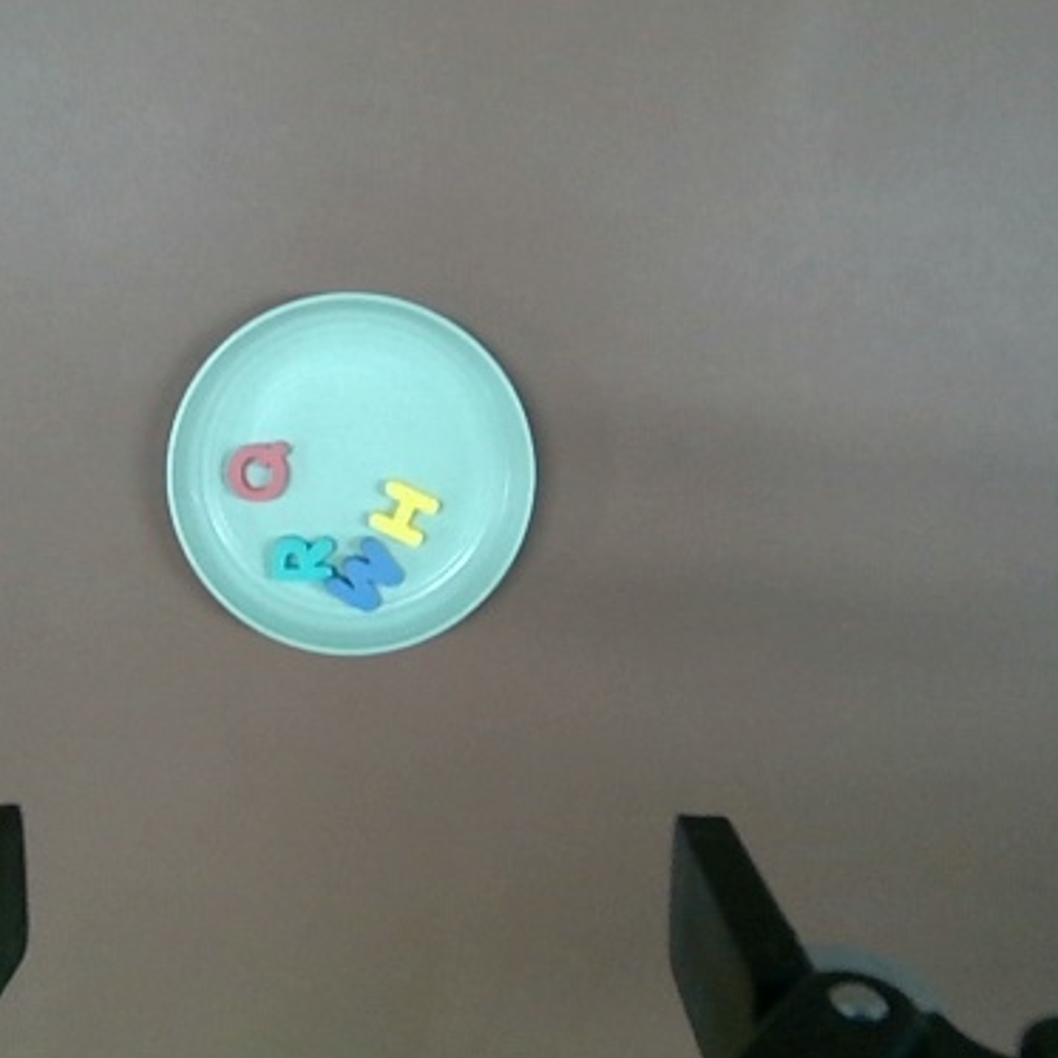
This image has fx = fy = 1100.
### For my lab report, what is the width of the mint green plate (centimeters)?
20 centimetres

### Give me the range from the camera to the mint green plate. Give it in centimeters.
61 centimetres from the camera.

